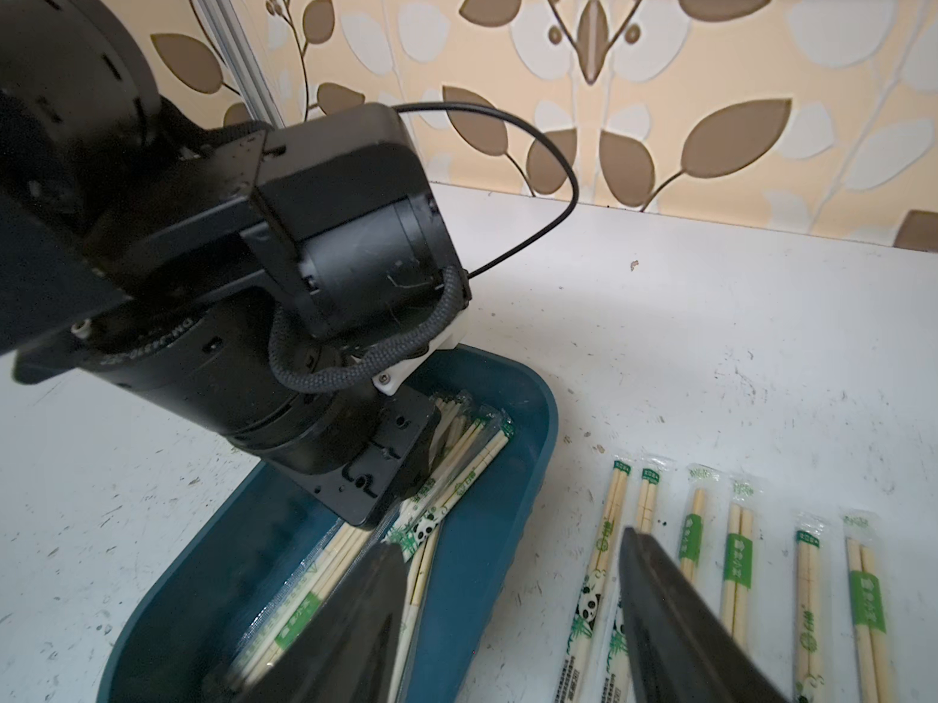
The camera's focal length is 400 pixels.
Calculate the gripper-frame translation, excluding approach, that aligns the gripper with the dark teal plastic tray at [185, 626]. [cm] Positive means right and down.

-17.9, 14.7

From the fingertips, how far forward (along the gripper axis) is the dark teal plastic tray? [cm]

6.9

